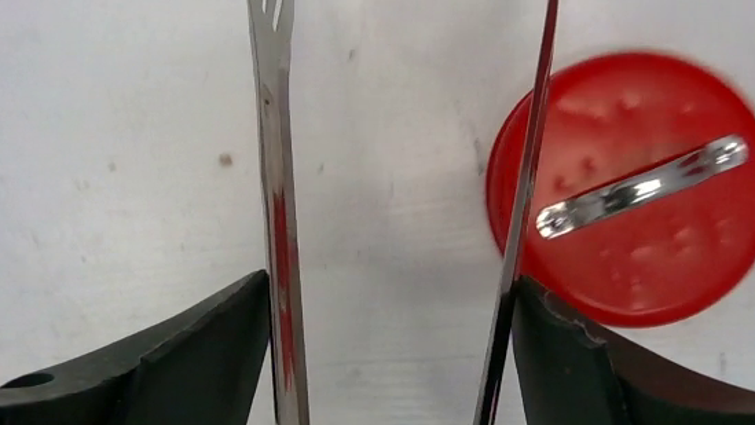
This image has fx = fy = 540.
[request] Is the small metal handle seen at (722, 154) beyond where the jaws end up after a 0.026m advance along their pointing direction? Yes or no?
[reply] yes
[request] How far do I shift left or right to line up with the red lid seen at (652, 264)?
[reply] 0.095m to the right
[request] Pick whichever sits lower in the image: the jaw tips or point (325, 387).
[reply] point (325, 387)
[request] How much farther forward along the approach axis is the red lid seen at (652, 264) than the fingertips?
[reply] 0.034m
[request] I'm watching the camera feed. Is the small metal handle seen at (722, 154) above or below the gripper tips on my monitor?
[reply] above
